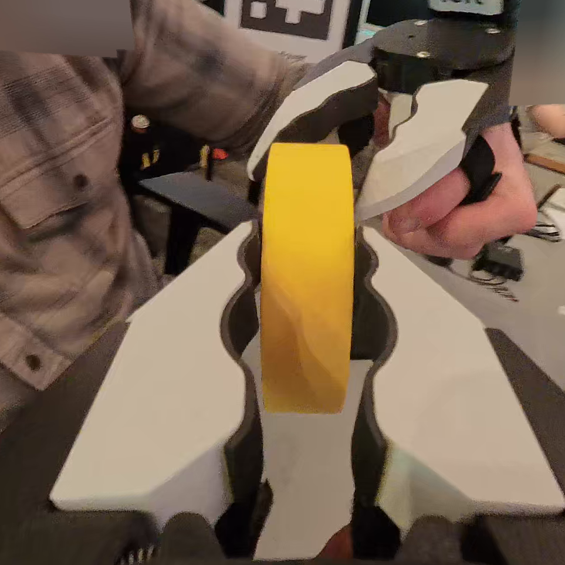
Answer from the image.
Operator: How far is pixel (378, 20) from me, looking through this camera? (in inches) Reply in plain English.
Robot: The distance between the lens and pixel (378, 20) is 146.8 inches.
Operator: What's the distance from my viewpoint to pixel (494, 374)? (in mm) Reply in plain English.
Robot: Looking through the camera, pixel (494, 374) is about 81 millimeters away.
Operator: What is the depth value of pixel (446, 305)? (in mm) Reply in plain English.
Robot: Seen from the camera, pixel (446, 305) lies at a depth of 97 millimeters.
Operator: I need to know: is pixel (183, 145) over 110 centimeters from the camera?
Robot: Yes.
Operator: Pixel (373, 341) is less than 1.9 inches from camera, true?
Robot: No.
